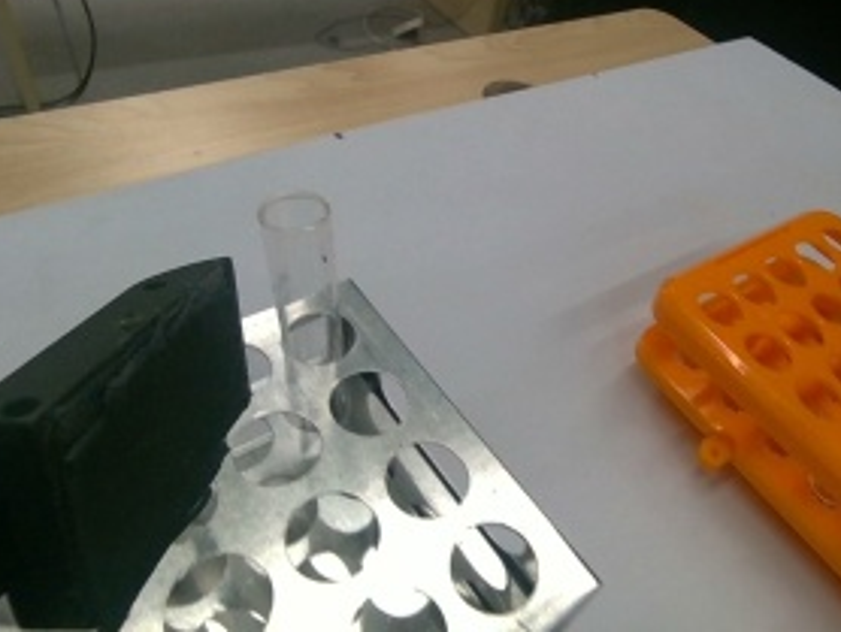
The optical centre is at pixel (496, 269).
Taking the camera as the origin, where is the test tube? Express it as x, y, z in centimeters along x right, y down, z forward. -4.7, 1.9, 16.3
